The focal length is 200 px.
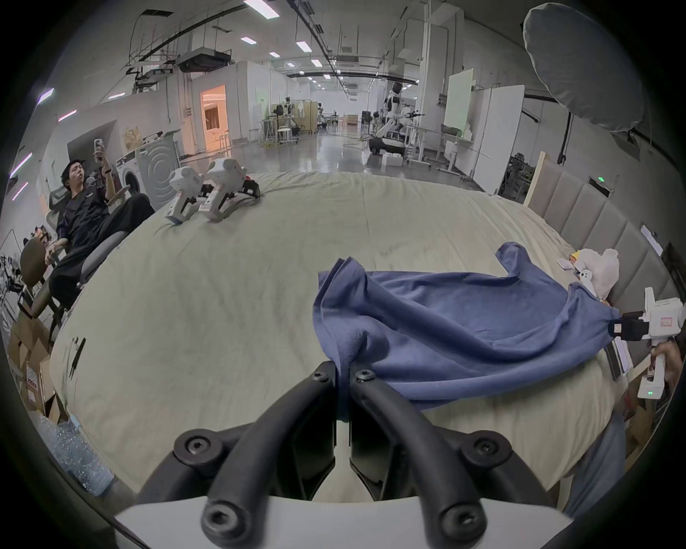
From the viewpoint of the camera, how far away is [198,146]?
4.590 m

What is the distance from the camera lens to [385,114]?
10.112 ft

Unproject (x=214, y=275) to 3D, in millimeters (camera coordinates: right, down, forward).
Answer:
(-269, 0, 369)

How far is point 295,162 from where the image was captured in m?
3.086

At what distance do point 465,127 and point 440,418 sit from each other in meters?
3.989

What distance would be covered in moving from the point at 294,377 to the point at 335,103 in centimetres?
723.6

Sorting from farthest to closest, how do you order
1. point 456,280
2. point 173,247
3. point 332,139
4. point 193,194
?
point 332,139, point 193,194, point 173,247, point 456,280

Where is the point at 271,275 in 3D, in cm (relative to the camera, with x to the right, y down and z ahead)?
(-13.9, 0.1, 37.5)

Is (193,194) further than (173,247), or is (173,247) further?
(193,194)

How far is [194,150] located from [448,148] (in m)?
7.310

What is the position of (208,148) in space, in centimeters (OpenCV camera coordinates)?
(-430.5, -403.3, 467.3)

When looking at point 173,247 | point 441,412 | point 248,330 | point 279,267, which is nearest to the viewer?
point 441,412

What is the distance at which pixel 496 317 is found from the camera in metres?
0.290

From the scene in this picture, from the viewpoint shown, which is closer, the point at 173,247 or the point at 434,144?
the point at 173,247

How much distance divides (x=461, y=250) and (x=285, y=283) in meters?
0.438

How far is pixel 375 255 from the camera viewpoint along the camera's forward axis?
17.08 inches

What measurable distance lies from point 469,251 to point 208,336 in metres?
0.610

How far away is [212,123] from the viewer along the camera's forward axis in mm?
4368

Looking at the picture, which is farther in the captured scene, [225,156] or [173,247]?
[225,156]

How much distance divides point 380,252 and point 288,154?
4.131 m

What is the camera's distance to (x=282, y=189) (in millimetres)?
708

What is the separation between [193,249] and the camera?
0.431 metres

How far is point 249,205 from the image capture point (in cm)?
61.0
